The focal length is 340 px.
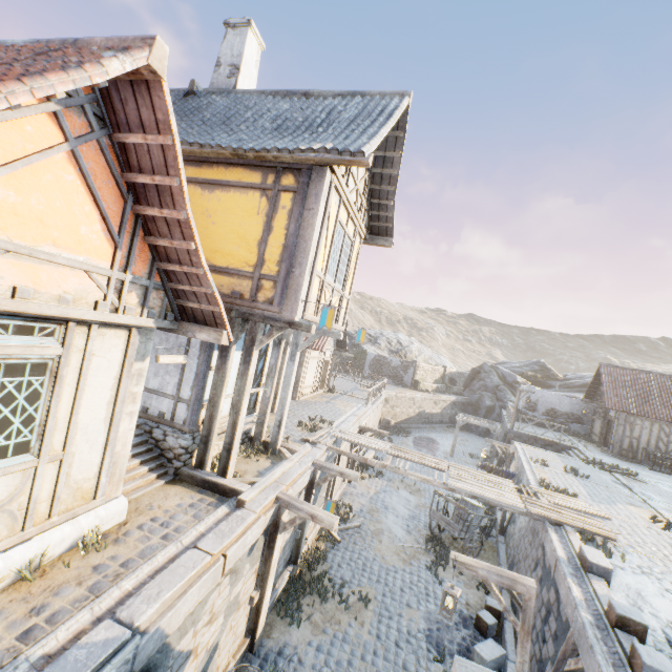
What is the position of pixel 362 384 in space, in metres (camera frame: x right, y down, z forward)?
(2.53, 4.62, 31.80)

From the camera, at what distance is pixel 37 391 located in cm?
413

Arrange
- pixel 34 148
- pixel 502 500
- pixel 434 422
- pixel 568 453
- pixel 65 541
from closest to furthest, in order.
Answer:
pixel 34 148 < pixel 65 541 < pixel 502 500 < pixel 568 453 < pixel 434 422

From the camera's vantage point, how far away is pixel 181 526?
230 inches

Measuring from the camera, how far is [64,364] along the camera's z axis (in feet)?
14.3

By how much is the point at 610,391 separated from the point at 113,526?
28.5 m

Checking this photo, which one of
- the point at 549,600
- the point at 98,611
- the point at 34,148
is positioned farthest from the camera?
the point at 549,600

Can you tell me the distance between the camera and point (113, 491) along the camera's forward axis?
18.3 ft

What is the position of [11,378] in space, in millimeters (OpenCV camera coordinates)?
(-3712, 486, 3838)

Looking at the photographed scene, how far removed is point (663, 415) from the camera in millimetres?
21172

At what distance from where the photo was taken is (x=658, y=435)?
21062 millimetres

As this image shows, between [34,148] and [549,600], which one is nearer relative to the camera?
[34,148]

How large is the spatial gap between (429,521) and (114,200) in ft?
47.8

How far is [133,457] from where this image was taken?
704 centimetres

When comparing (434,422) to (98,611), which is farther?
(434,422)

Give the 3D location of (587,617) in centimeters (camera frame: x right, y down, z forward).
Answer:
(422, 473, 564)

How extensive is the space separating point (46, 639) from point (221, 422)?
5202 millimetres

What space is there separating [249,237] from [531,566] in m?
11.6

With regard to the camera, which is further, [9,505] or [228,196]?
[228,196]

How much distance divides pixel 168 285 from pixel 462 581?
41.8 ft

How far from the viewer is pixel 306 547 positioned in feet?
35.6

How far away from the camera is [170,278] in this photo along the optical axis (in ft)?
17.7

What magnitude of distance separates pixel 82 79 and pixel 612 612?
32.2ft
